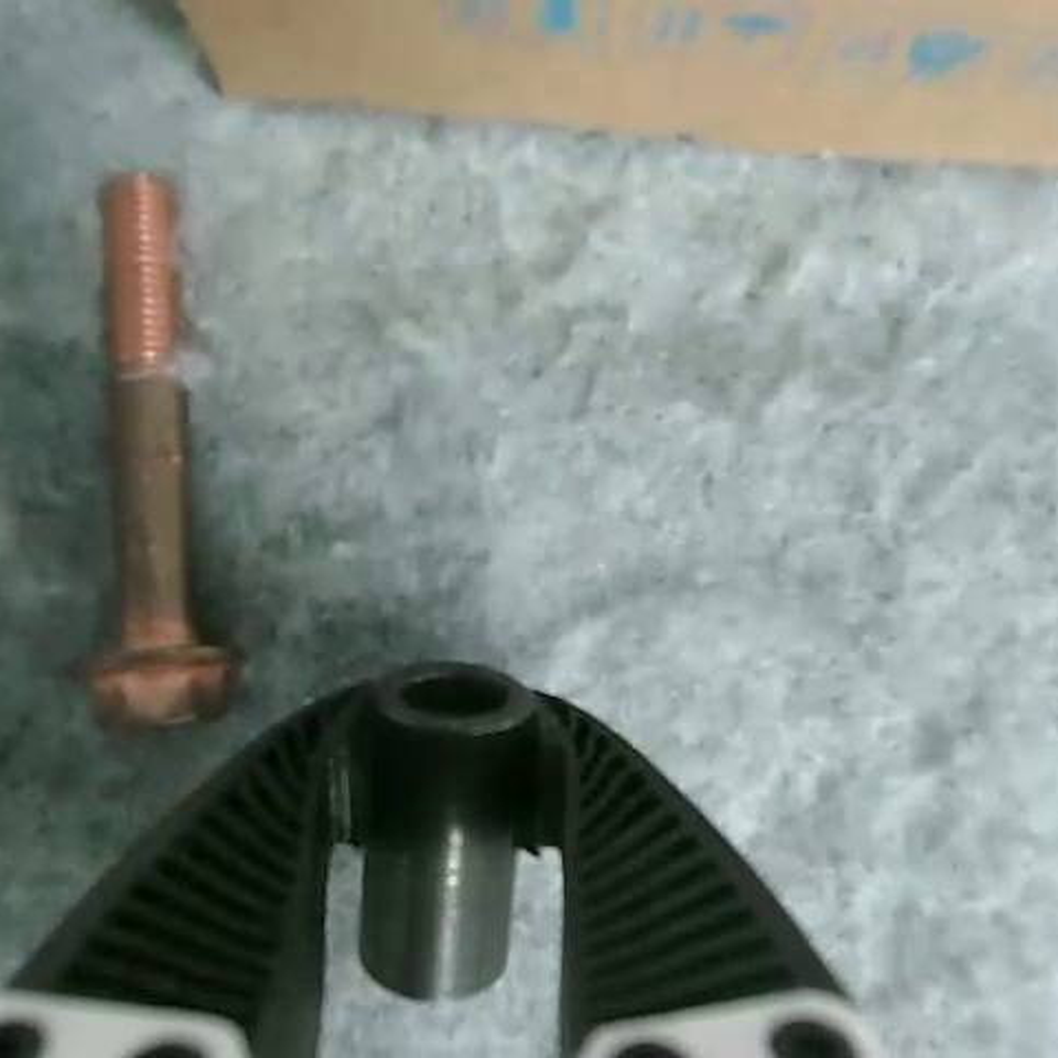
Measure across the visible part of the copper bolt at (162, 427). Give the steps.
True span ≈ 7.3 cm
Edge pixels: (162, 179), (162, 724)
Span in pixels = 724 - 179 = 545 px
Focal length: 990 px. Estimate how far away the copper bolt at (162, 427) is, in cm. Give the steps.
Distance = focal length · true span / span in pixels = 990 · 7.3 / 545 = 13.3 cm
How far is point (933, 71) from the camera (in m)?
0.119
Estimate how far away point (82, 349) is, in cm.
13.7
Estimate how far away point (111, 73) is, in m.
0.142
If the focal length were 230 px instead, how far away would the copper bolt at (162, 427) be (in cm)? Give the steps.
Distance = focal length · true span / span in pixels = 230 · 7.3 / 545 = 3.1 cm
